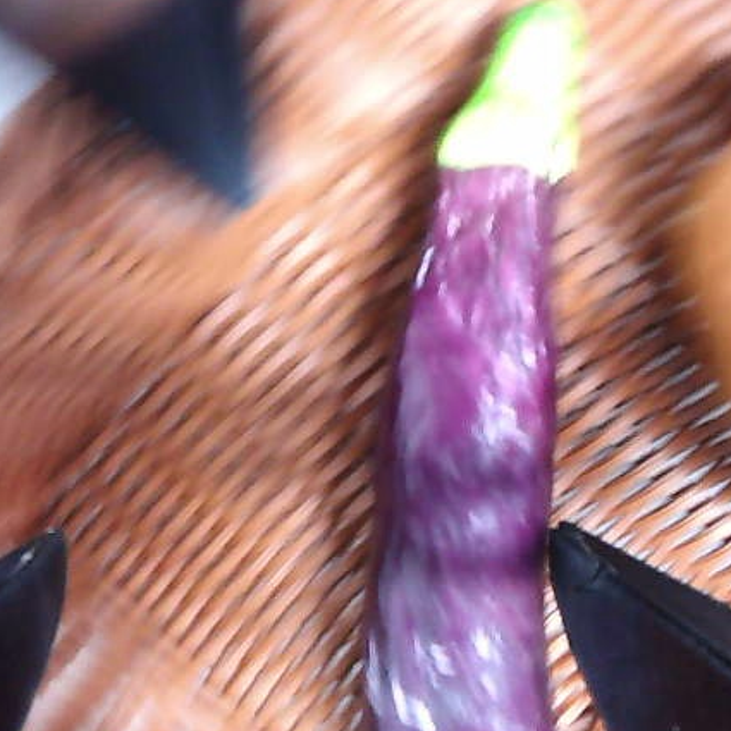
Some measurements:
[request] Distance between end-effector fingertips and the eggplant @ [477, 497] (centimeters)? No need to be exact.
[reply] 3
